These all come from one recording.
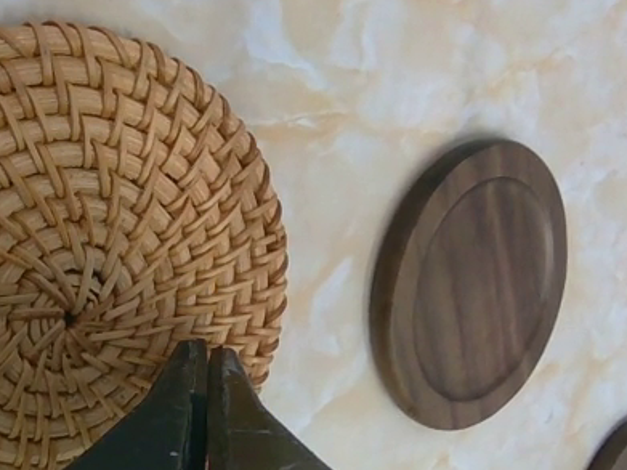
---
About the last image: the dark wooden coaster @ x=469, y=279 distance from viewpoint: 21.6 centimetres
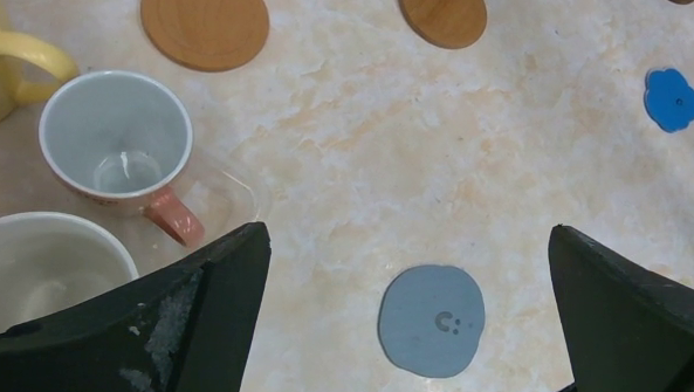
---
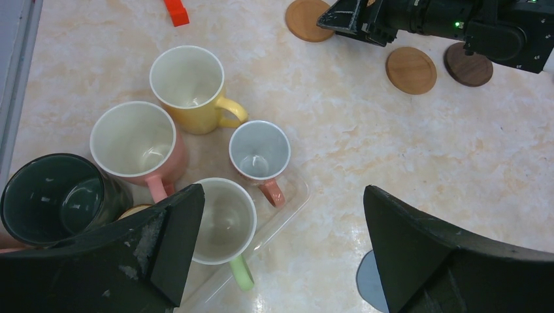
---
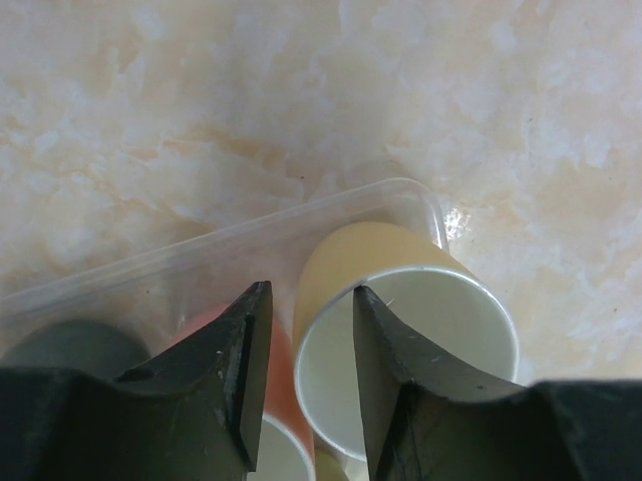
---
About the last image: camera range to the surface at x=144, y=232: 23.3 centimetres
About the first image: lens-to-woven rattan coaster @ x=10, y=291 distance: 12.3 centimetres
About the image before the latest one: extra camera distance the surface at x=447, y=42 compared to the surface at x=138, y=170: 13.7 centimetres
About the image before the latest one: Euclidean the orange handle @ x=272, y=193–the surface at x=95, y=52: 34.7 centimetres
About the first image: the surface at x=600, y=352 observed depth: 29.5 centimetres
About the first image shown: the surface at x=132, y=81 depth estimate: 13.2 centimetres
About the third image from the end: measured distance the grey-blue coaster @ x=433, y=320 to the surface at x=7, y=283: 26.1 centimetres
